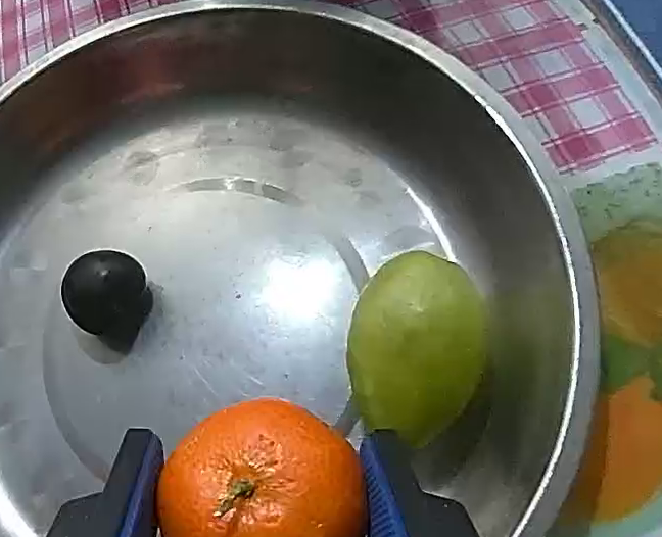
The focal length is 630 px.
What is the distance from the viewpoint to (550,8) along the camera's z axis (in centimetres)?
24.5

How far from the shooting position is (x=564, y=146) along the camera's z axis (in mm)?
218

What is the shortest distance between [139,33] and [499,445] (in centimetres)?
18.7

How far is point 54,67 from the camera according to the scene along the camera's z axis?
0.210 metres

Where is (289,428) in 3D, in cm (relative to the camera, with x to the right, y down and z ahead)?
(-0.7, 2.8, 10.9)

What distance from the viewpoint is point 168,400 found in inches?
7.59

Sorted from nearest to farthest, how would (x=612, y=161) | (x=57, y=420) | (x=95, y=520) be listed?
(x=95, y=520) → (x=57, y=420) → (x=612, y=161)

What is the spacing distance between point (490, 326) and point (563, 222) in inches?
1.55

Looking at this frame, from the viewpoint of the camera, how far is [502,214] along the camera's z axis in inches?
7.42

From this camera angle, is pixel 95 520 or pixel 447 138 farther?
pixel 447 138

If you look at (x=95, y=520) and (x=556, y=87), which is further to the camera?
(x=556, y=87)

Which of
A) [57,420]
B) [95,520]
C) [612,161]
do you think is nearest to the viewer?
[95,520]

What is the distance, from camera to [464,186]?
19.9 cm

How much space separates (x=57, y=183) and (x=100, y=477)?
113 millimetres

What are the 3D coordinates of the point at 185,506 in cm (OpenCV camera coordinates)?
(-2.4, 4.1, 9.9)

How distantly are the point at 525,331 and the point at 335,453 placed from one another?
0.298 feet

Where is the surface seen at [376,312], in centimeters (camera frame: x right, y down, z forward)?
(1.2, 1.2, 16.5)

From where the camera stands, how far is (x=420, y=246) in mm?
203

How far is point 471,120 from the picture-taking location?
0.191 m

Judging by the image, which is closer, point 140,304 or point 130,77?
point 140,304

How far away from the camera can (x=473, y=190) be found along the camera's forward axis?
19.6 cm

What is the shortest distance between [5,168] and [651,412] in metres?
0.243

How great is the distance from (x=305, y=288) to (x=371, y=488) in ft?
0.338
